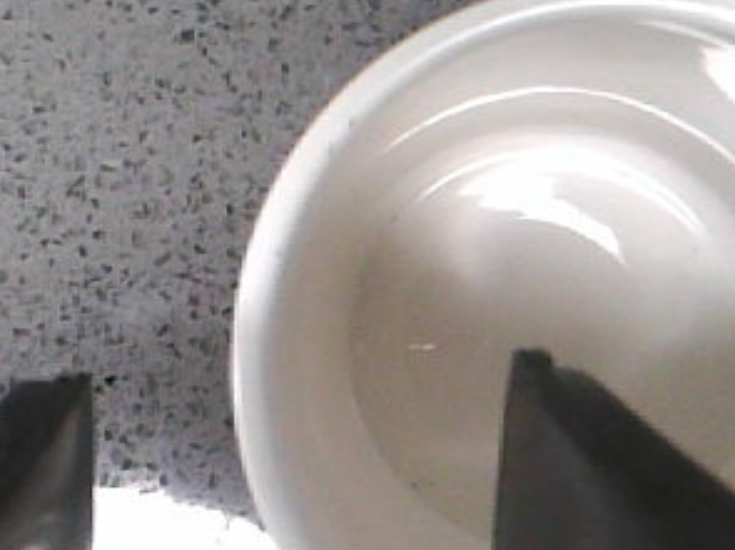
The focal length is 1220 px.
(1) From the camera's viewpoint, is pixel (731, 372) closer in than pixel (609, 518)? Answer yes or no.
Solution: No
(2) Check whether the distance from the camera to pixel (230, 416) is below 37 centimetres. Answer yes or no.
Solution: Yes
(3) Estimate how far pixel (731, 372) lies from pixel (609, 518) in the physical scene. In centimeters, please. No need to be exact.
Solution: 14 centimetres
(4) is the camera less than 10 centimetres away from pixel (646, 145)
Answer yes or no.
Solution: No
(5) Find the depth of pixel (267, 1). In centimeters, please. No need to be exact.
Solution: 24 centimetres
(6) camera to pixel (250, 115) distance pls
In centimeters, please. No need to be exact.
Solution: 24 centimetres
